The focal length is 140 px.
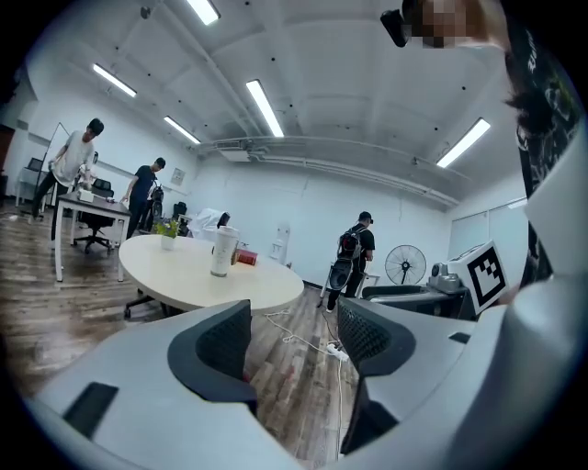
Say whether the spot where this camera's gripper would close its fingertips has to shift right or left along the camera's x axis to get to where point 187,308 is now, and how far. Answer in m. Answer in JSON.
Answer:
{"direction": "left", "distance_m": 0.282}

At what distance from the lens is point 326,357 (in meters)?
1.04

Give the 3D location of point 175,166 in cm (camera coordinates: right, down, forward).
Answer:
(-421.7, -238.2, 374.4)

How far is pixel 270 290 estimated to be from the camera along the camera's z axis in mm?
541

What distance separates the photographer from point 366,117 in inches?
91.30

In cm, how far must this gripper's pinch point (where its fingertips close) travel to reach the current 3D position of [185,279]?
47.5

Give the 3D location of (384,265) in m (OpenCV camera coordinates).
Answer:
(2.113, 0.753, 2.888)

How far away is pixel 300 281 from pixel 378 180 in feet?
10.39

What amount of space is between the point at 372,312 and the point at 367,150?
403.4cm

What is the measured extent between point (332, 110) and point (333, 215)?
245.7cm

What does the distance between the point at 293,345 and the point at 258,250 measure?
2704 millimetres

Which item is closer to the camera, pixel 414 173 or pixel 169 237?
pixel 169 237

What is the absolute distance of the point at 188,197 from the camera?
14.859ft

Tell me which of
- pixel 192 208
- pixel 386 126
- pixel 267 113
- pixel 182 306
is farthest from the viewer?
pixel 192 208

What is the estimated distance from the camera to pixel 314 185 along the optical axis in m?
3.53

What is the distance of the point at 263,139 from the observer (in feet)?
11.29

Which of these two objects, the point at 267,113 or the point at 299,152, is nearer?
the point at 267,113

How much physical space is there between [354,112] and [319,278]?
12.706ft

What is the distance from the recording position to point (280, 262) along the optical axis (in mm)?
3276

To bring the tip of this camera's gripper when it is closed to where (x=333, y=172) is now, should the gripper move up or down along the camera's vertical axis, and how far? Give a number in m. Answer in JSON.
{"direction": "up", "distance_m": 1.547}

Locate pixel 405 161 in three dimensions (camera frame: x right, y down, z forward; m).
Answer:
(2.870, -1.879, 2.780)

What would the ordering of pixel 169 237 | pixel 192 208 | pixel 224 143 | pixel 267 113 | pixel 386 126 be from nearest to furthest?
1. pixel 169 237
2. pixel 267 113
3. pixel 386 126
4. pixel 224 143
5. pixel 192 208

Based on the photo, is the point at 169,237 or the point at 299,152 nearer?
the point at 169,237

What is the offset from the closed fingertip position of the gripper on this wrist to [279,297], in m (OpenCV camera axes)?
(-0.063, 0.190, 0.386)

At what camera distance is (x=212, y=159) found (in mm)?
4553

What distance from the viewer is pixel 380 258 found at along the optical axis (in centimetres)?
293.2

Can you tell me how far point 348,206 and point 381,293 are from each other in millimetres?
3374
